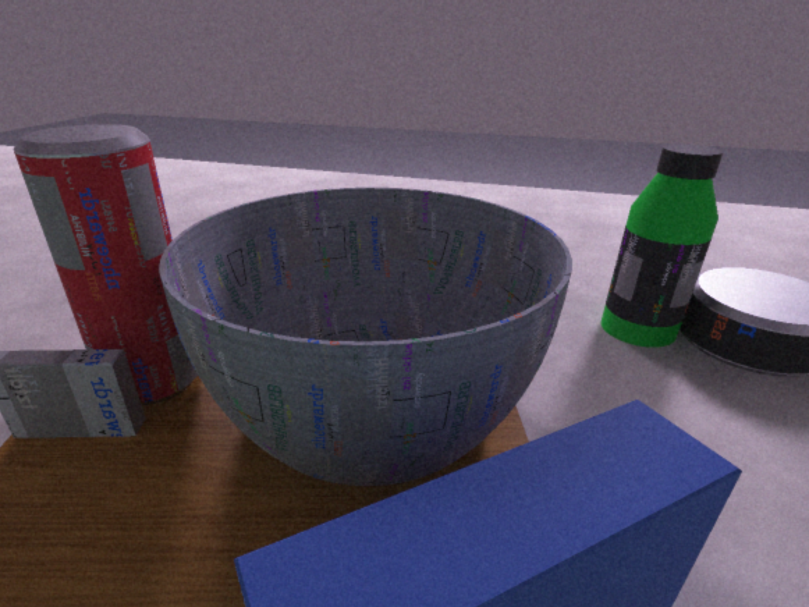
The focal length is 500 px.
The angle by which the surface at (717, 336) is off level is 90 degrees.
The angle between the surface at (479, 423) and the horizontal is 74 degrees.
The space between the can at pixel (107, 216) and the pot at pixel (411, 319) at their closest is 1 centimetre.
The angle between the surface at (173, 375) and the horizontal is 90 degrees.
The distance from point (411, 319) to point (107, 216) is 18 centimetres.
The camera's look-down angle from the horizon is 28 degrees.
